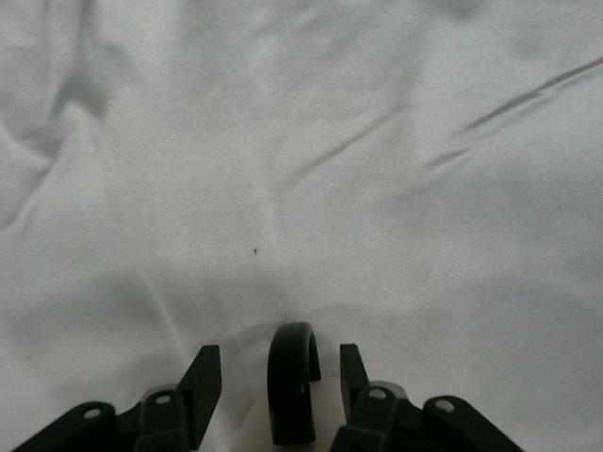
How far does the white mug at pixel (x=243, y=427) sit from the cloth at pixel (x=283, y=141)? Round it. Reply in plain English. Around 15 centimetres, point to point.
Does the white mug at pixel (x=243, y=427) sit beyond the 9 centimetres mark from the camera? Yes.
Find the depth of the cloth at pixel (x=283, y=141). Round it. Reply in plain English. 20 centimetres.
